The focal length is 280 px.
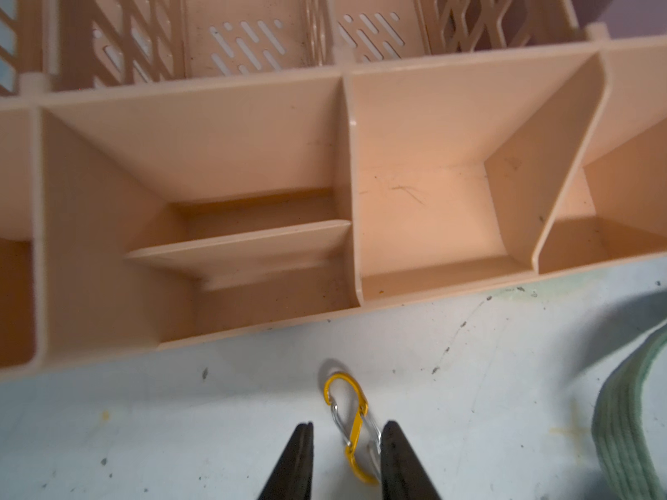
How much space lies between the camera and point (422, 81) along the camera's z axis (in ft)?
0.287

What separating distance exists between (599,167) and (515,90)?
11.3 centimetres

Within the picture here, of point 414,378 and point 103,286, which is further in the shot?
point 414,378

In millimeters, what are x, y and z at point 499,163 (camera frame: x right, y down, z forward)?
(80, -39, 134)

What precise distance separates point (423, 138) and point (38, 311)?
13.0cm

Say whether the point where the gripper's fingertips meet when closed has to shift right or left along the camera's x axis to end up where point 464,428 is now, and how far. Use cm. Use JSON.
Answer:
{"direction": "right", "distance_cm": 6.7}

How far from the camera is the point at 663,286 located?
165mm

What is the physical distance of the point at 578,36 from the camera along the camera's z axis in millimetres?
91

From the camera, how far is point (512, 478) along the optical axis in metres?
0.140

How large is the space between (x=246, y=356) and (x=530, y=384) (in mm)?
160

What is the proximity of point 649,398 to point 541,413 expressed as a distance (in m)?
0.069

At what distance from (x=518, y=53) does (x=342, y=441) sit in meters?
0.167

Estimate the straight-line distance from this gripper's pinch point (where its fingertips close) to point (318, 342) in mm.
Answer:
62

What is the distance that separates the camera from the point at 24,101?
0.253 feet

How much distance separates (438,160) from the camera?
0.138 m

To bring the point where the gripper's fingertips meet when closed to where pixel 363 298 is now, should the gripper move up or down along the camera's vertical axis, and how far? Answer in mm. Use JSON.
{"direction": "up", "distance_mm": 37}

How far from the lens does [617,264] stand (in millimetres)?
127

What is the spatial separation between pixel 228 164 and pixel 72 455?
155 mm

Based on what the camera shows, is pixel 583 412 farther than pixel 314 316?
Yes

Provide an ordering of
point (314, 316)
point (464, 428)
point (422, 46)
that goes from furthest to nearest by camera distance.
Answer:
point (422, 46) → point (464, 428) → point (314, 316)

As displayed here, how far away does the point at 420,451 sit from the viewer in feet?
0.465

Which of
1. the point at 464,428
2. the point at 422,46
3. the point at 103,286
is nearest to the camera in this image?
the point at 103,286

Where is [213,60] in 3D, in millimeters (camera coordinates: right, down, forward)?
(-75, -111, 189)

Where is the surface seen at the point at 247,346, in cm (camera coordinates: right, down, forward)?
(-4.6, 4.9, 15.0)

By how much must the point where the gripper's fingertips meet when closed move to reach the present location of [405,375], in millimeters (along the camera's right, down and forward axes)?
(35, 9, 58)

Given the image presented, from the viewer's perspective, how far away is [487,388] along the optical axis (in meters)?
0.149

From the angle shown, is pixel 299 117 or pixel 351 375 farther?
pixel 351 375
